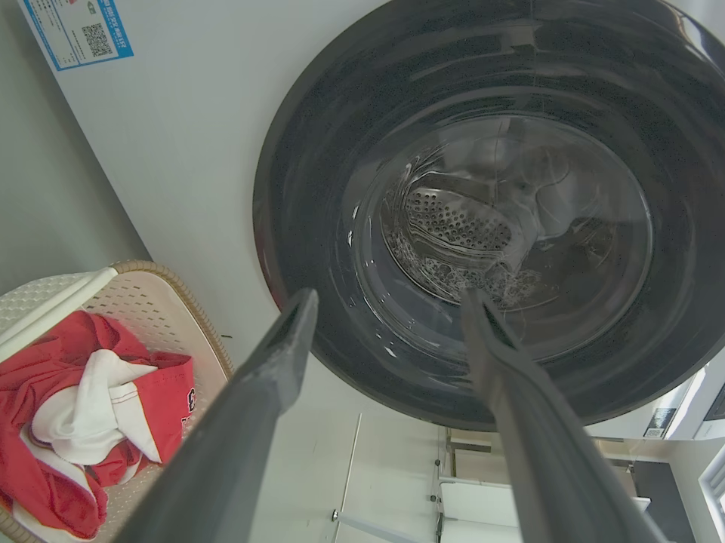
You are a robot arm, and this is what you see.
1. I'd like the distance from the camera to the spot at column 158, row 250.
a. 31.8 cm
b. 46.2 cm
b
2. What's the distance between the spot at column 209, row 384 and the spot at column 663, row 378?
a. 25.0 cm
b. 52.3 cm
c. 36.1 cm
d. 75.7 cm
b
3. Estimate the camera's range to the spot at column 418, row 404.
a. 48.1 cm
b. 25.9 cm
a
